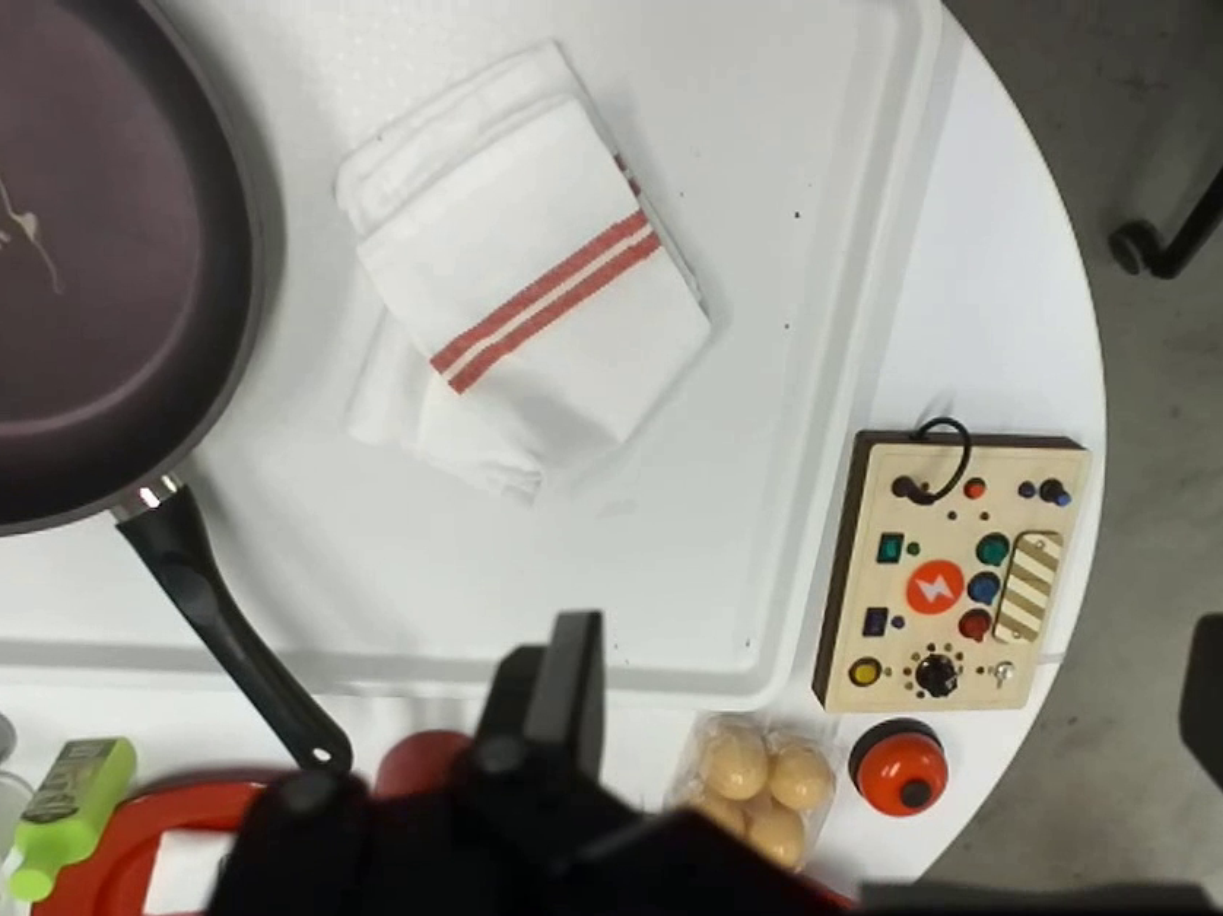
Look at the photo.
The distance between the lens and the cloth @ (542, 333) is 23 in.
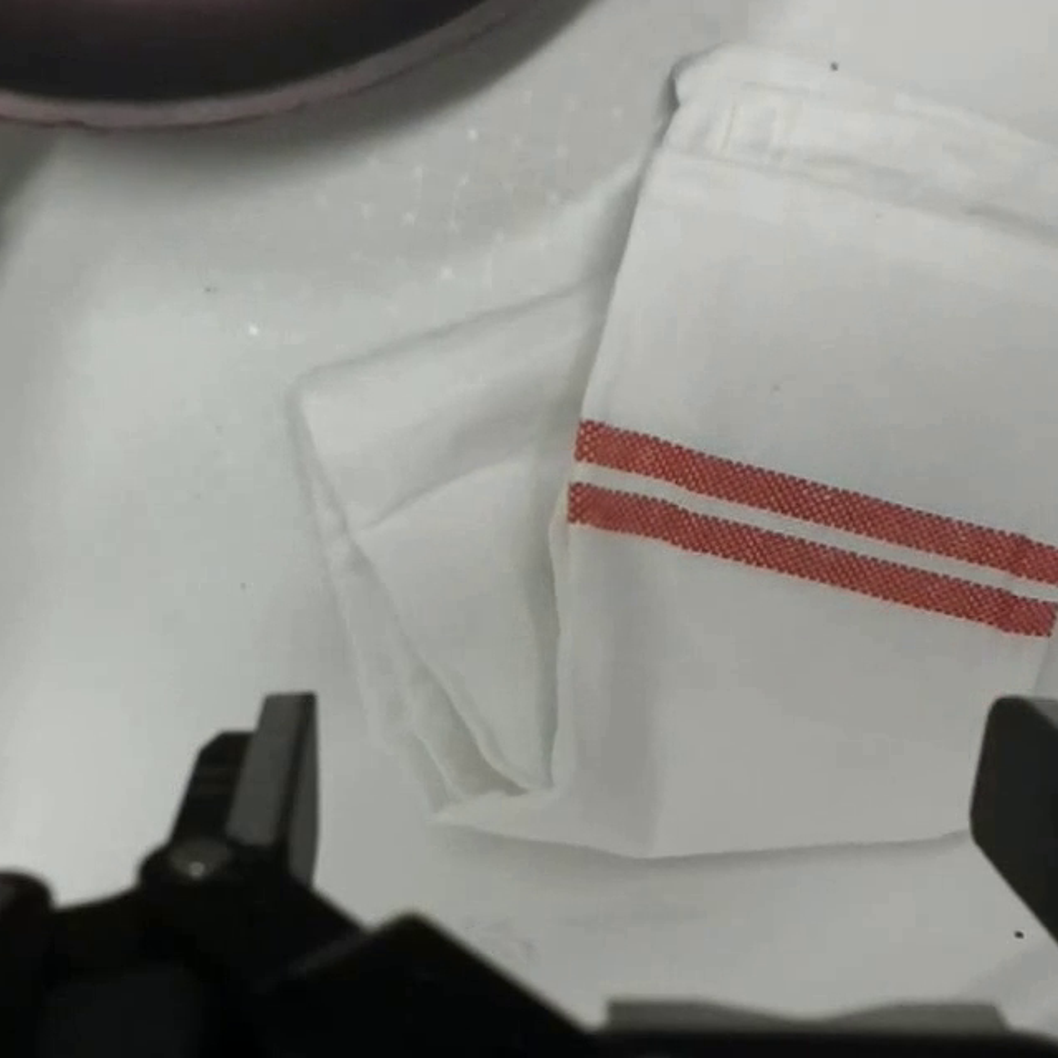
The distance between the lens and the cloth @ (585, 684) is 12 in.
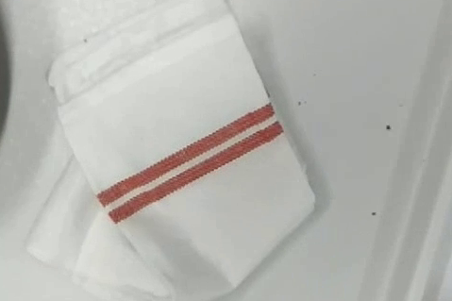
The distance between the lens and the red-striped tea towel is 19 in.
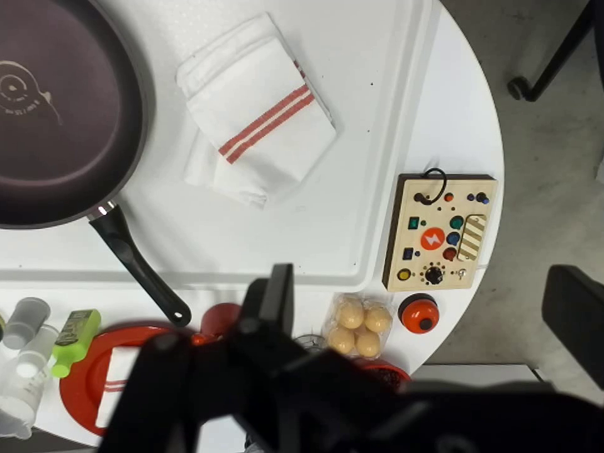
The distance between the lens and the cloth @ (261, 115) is 23 in.
